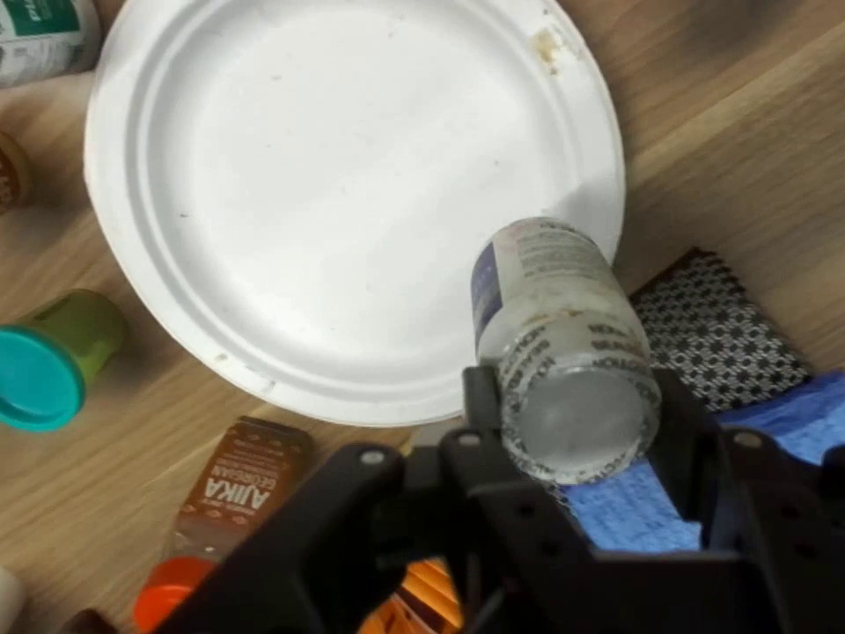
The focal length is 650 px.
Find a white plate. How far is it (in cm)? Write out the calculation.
Pixel: (327, 177)
Edges: (96, 213), (623, 213)
Span in the image = 623 − 96 = 527 px
True span ≈ 22.1 cm
Depth = focal length × true span ÷ span in the image = 650 × 22.1 ÷ 527 = 27.3 cm
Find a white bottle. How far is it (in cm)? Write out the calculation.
Pixel: (562, 283)
Edges: (497, 369), (641, 324)
Span in the image = √((641 − 497)² + (369 − 324)²) = 151 px
True span ≈ 3.8 cm
Depth = focal length × true span ÷ span in the image = 650 × 3.8 ÷ 151 = 16.4 cm
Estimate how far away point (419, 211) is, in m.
0.284
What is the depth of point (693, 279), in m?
0.260
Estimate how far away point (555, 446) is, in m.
0.152
